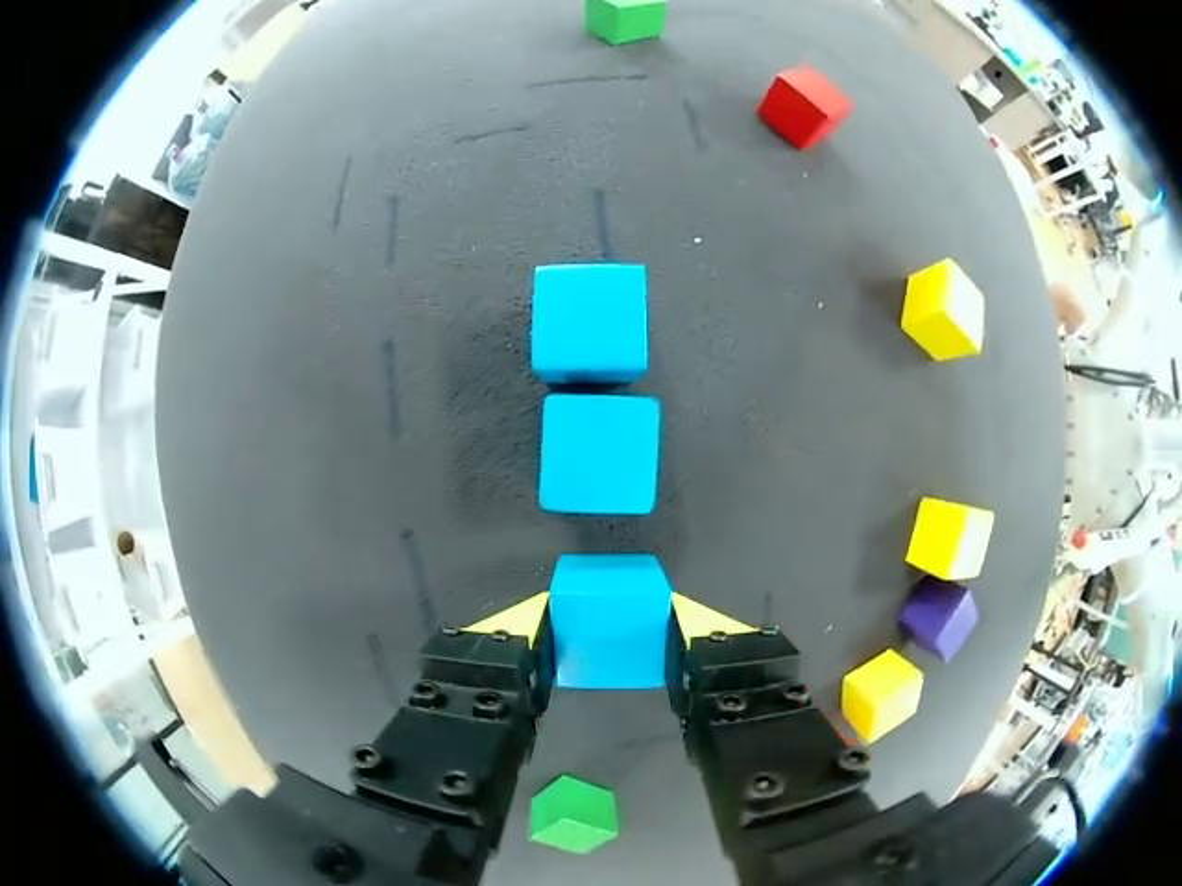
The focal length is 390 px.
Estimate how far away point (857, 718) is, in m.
0.12
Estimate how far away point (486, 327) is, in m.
0.13
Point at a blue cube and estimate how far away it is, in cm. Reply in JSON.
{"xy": [588, 336], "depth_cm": 9.8}
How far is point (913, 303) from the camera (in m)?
0.12
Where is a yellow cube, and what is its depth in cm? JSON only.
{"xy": [880, 691], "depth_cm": 11.7}
